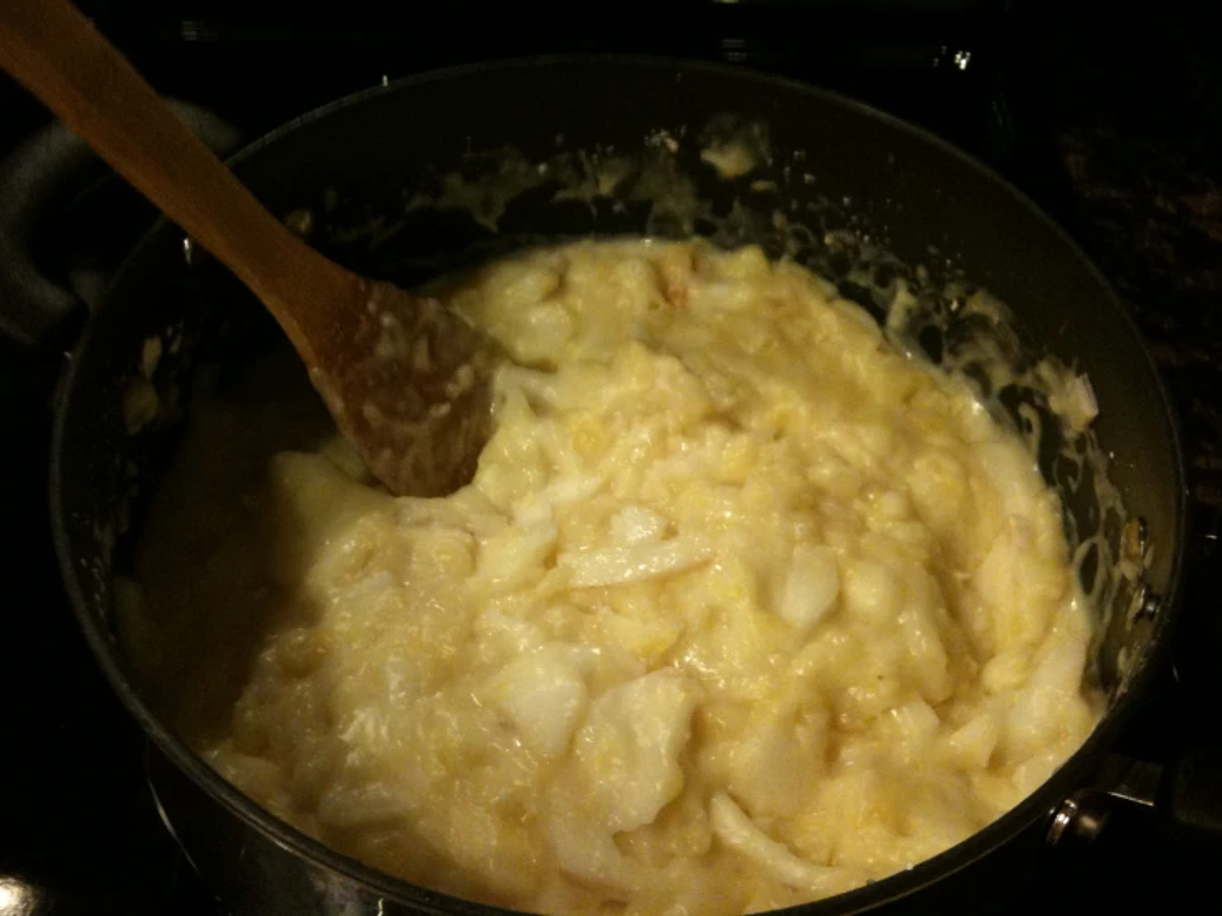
Figure out the length of the creamy food at pixel (x=630, y=605). Roughly is fine. -> Roughly 23 centimeters
